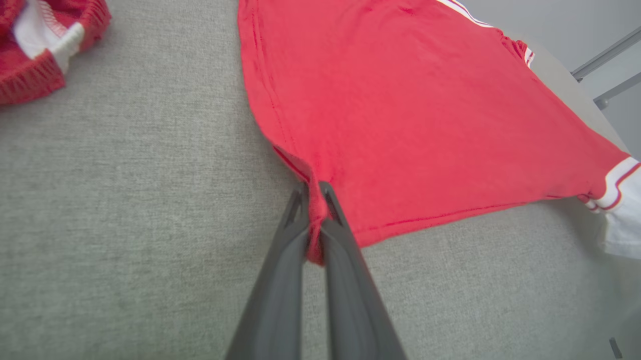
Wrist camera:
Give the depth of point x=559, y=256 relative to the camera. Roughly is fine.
roughly 21 cm
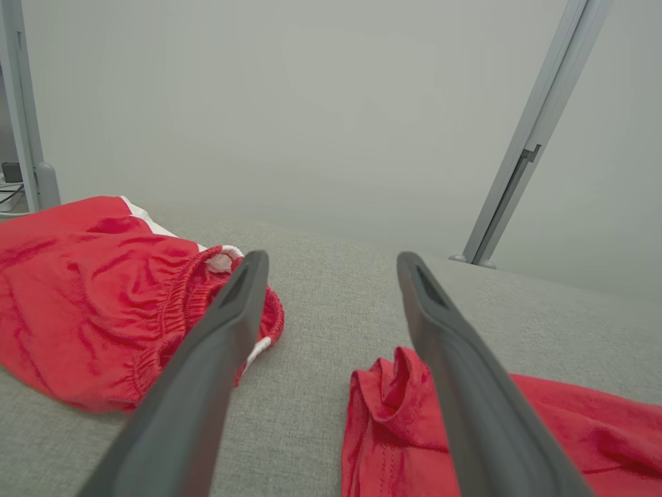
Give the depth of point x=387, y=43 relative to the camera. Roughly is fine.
roughly 58 cm
